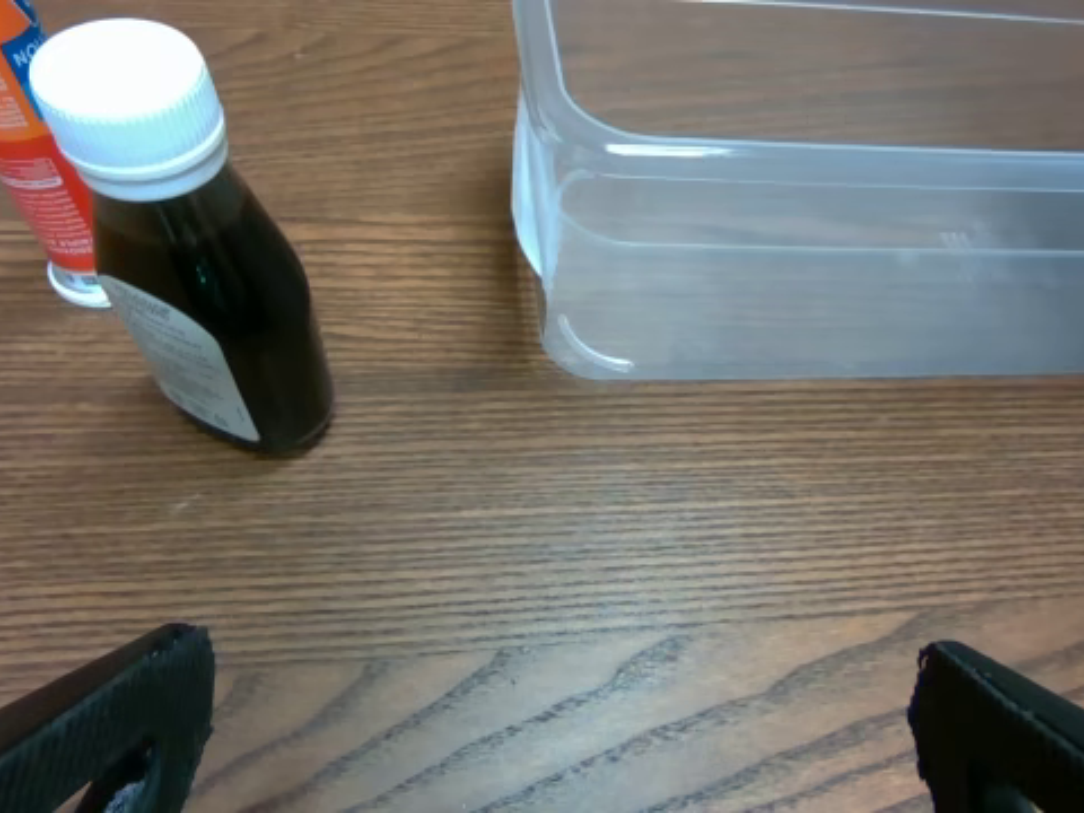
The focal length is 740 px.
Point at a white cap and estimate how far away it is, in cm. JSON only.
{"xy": [123, 89], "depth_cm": 12.7}
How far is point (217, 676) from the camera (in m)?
0.179
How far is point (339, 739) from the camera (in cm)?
17.4
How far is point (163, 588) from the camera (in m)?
0.189
